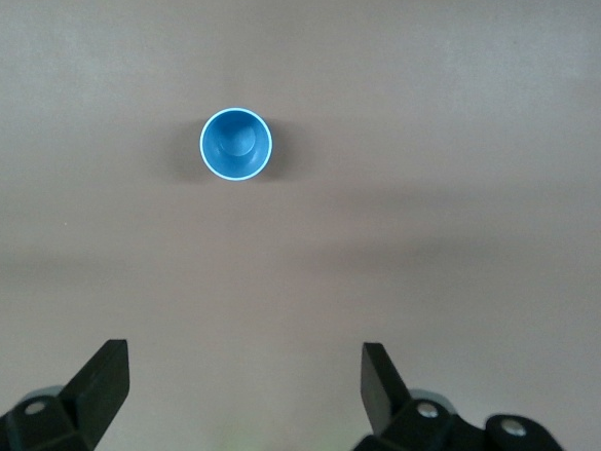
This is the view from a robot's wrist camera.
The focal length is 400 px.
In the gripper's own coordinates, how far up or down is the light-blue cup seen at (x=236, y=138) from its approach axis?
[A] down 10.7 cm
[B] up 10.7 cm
B
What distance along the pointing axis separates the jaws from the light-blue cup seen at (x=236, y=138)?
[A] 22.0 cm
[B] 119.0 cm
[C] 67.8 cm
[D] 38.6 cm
D
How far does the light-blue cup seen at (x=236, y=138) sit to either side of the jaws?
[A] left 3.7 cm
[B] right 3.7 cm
A
